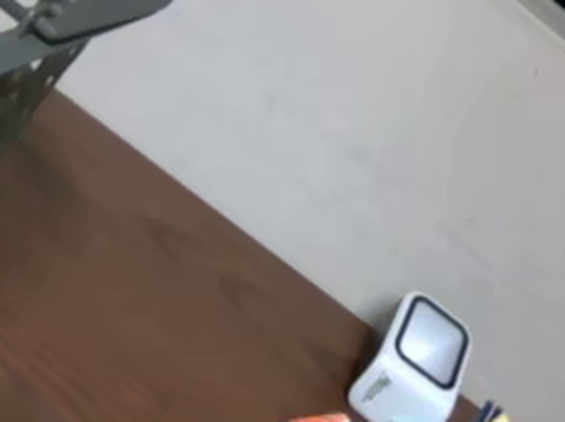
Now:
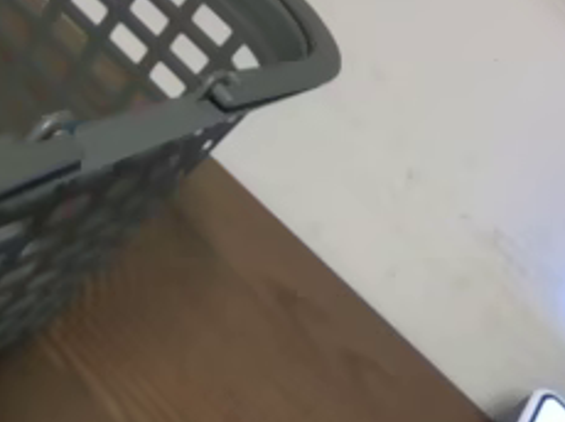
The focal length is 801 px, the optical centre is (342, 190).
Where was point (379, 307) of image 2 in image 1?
[252, 232]
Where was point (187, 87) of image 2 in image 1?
[19, 23]
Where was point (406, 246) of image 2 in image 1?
[272, 169]
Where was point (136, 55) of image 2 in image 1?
out of view
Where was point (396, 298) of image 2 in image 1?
[268, 220]
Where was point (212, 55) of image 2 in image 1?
out of view
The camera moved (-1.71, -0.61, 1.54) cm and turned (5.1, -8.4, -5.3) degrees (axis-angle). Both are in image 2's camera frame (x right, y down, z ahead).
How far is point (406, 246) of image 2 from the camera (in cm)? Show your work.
In image 1: (272, 169)
Lens distortion: small
Corrected for the turn = (272, 169) rotated by (-5.1, 8.4, 5.3) degrees = (388, 239)
Disparity in x = 388 - 406 = -18 px
Pixels from centre = 388 - 342 = 46 px
Depth = (focal length * move right - pixels from centre * move ahead) / disparity = (801 * (-1.71) - 46 * 1.54) / (-18) = (-1369.71 - 70.84) / (-18) = -1440.55 / (-18) = 80.0 cm
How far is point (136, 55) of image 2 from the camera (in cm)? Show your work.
In image 1: out of view, so can't triangulate
Estimated depth ~ 84.3 cm
